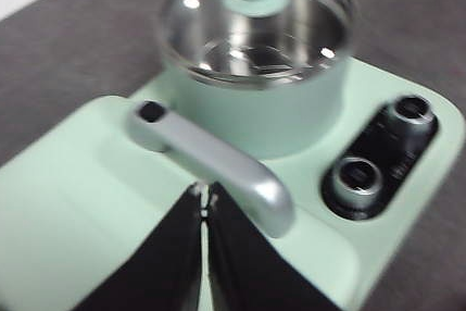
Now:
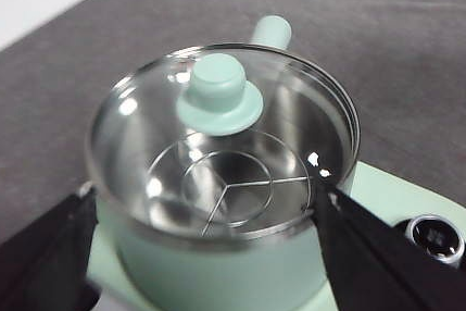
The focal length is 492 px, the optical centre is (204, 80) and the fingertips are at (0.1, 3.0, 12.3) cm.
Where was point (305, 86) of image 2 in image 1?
out of view
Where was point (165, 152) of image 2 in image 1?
[213, 47]
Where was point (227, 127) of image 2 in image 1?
[258, 11]
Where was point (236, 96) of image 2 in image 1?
out of view
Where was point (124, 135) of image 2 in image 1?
[187, 22]
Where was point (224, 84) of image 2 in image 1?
out of view
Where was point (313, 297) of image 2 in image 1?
[313, 144]
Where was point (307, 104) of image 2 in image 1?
[321, 7]
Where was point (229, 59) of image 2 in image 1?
out of view
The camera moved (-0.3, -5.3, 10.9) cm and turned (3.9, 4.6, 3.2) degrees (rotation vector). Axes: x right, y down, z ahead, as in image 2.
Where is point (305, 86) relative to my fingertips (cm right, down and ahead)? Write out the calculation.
Match in image 1: out of view, so can't triangulate
Depth by eye ≈ 32.2 cm
Right of the camera = (x - centre x) × depth / focal length = (305 - 204) × 32.2 / 492 = 6.6 cm
Down from the camera = (y - centre y) × depth / focal length = (86 - 80) × 32.2 / 492 = 0.4 cm
From the fingertips = (right, down, depth) - fingertips = (6.6, 0.4, 32.2) - (0.1, 3.0, 12.3) = (6.5, -2.6, 19.9) cm
Between the fingers? no
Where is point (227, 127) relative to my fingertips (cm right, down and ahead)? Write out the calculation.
Match in image 1: (258, 11)
Lens distortion: small
Without the rotation = (258, 11) rotated by (-3.9, -4.6, -3.2) degrees = (215, 43)
Disparity in y = 43 - 127 = -84 px
Pixels from centre = 43 - 80 = -37 px
Depth = (focal length × move down - pixels from centre × move ahead) / disparity = (492 × (-5.3) - (-37) × 10.9) / (-84) = (-2607.6 - (-403.3)) / (-84) = -2204.3 / (-84) = 26.2 cm
Right of the camera = (x - centre x) × depth / focal length = (227 - 204) × 26.2 / 492 = 1.2 cm
Down from the camera = (y - centre y) × depth / focal length = (127 - 80) × 26.2 / 492 = 2.5 cm
From the fingertips = (right, down, depth) - fingertips = (1.2, 2.5, 26.2) - (0.1, 3.0, 12.3) = (1.1, -0.5, 13.9) cm
Between the fingers? no
